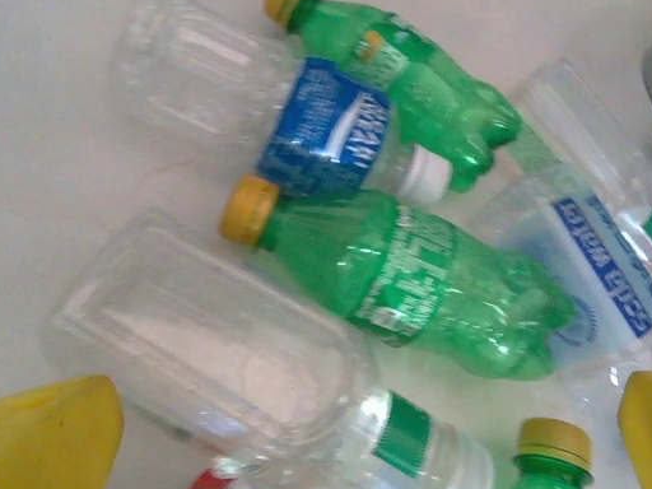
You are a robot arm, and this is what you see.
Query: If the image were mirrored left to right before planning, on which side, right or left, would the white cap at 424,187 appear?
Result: left
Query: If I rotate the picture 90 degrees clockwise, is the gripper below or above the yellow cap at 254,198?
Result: below
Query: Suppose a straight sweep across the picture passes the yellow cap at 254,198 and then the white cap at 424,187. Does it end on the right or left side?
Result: right
